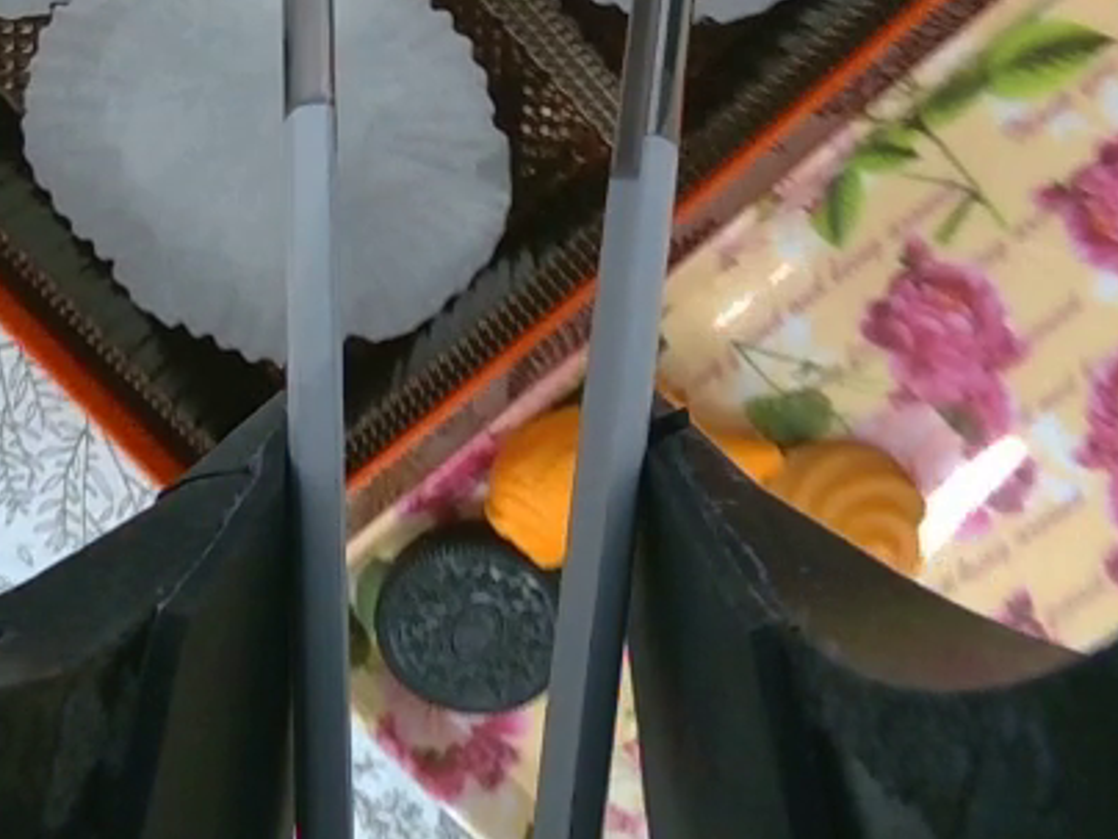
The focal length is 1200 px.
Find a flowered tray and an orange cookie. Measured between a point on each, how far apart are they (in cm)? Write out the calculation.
Flowered tray: pixel (1075, 286), depth ≈ 25.6 cm
Orange cookie: pixel (845, 483), depth ≈ 25.9 cm
Gap in the image plane ≈ 6.5 cm
Depth gap = 25.9 - 25.6 = 0.3 cm
Straight-line distance = sqrt(gap in the image plane^2 + depth gap^2) = sqrt(6.5^2 + 0.3^2) = 6.5 cm
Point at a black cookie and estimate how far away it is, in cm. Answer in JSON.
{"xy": [463, 593], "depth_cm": 27.1}
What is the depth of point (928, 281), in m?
0.258
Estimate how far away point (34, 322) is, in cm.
21.8
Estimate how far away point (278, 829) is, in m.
0.101
